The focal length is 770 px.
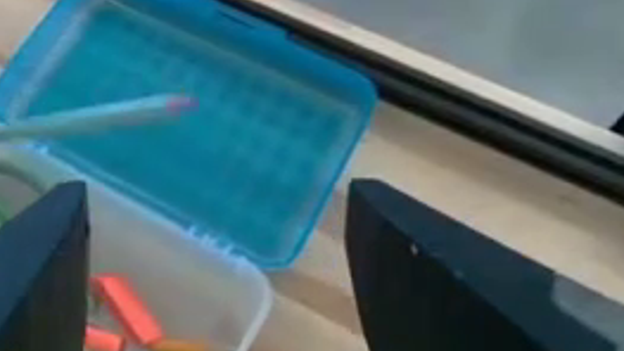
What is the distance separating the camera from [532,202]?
49.6 cm

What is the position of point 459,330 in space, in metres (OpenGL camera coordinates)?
(0.014, -0.015, -0.082)

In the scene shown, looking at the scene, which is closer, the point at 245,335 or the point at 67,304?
the point at 67,304

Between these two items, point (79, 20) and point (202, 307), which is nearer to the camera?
point (202, 307)

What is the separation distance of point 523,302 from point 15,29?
50.1cm

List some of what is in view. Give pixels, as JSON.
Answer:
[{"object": "pencil", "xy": [60, 122]}]

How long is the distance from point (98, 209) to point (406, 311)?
0.396 metres

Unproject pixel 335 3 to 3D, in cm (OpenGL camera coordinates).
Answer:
(4.6, 35.1, -158.3)

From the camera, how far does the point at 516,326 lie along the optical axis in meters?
0.072

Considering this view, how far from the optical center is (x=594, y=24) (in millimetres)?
1608

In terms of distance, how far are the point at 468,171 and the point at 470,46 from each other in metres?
1.112

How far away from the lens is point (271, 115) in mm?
492

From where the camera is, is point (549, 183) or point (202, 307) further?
point (549, 183)

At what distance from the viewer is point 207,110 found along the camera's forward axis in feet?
1.614

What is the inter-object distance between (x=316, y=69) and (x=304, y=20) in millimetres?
46

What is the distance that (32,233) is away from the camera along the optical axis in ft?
0.272

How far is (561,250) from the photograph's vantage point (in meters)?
0.487

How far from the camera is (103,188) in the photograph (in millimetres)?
462
